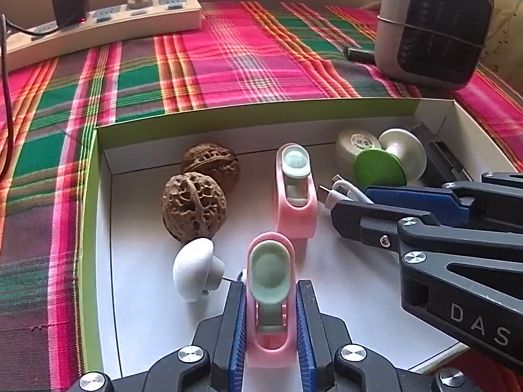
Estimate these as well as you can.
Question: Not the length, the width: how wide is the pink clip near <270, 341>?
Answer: Roughly 1.7 centimeters

